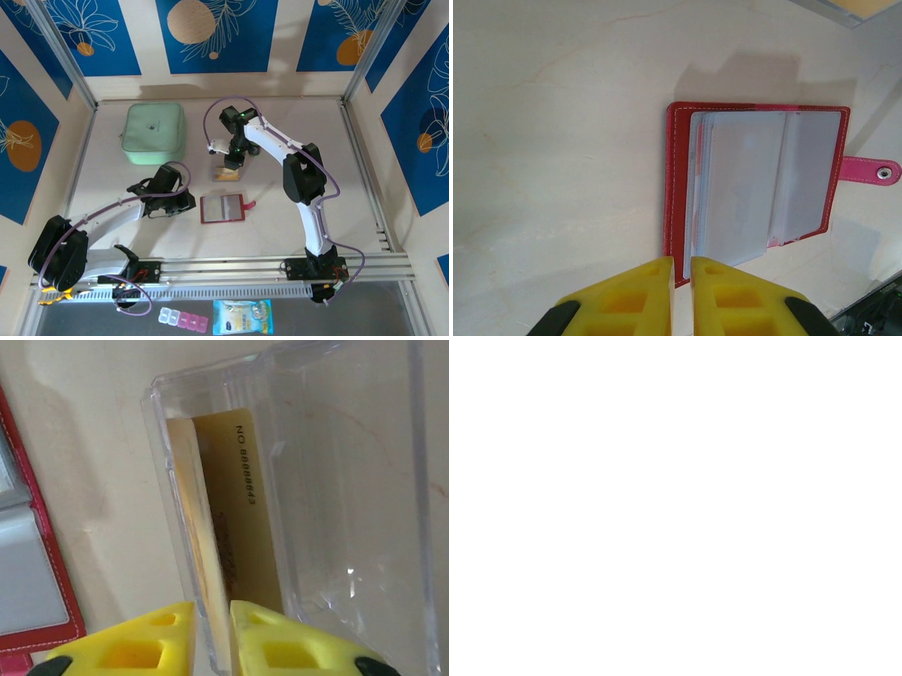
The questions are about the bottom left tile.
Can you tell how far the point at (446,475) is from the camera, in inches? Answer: 5.7
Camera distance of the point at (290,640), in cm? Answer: 7.2
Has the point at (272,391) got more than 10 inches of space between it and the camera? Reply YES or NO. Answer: NO.
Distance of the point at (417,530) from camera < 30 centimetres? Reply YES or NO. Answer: YES.
